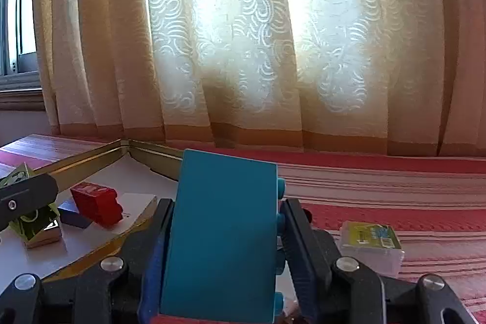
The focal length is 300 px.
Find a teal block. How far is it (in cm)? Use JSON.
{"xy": [219, 271], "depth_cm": 9.1}
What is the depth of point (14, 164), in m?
0.462
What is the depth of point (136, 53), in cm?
51.9
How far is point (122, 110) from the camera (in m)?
0.570
